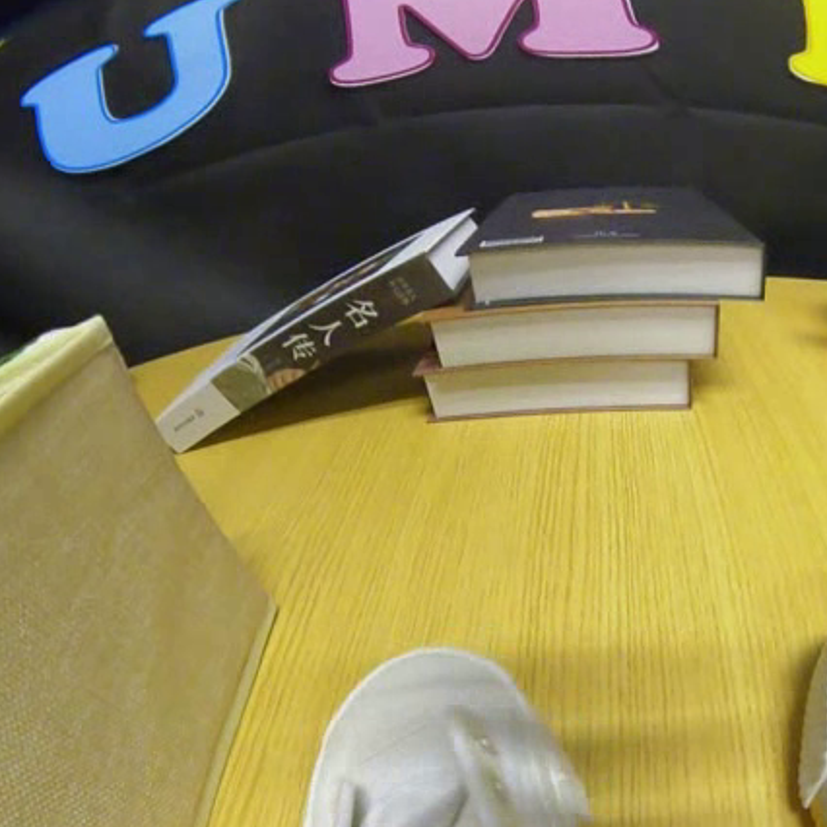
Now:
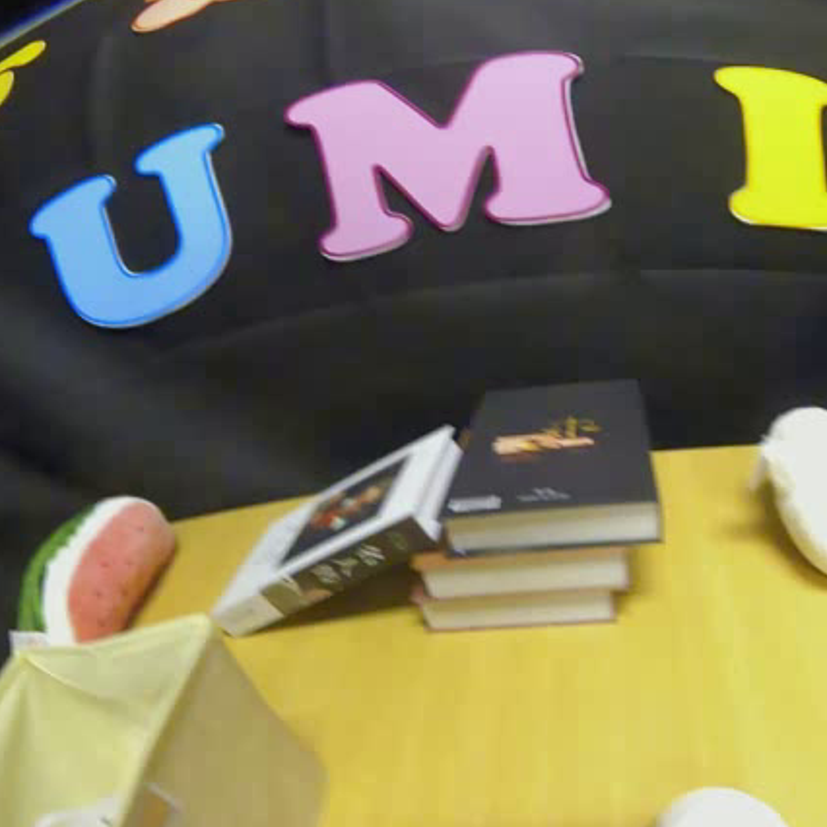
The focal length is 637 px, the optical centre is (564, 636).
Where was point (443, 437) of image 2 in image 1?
[461, 218]
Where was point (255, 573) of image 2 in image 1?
[212, 372]
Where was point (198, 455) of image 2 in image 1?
[174, 296]
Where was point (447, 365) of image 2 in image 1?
[469, 190]
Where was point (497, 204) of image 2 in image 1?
[534, 39]
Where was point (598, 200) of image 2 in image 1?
[646, 42]
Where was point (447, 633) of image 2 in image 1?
[460, 421]
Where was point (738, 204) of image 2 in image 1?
[797, 64]
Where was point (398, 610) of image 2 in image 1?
[395, 401]
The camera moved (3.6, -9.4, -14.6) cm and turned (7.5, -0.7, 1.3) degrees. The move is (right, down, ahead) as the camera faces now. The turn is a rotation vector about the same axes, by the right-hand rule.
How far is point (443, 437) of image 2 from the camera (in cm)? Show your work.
In image 1: (461, 218)
Lens distortion: too large to triangulate
Estimated depth ≈ 57.7 cm
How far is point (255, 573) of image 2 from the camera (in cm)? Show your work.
In image 1: (212, 372)
Lens distortion: too large to triangulate
Estimated depth ≈ 56.8 cm
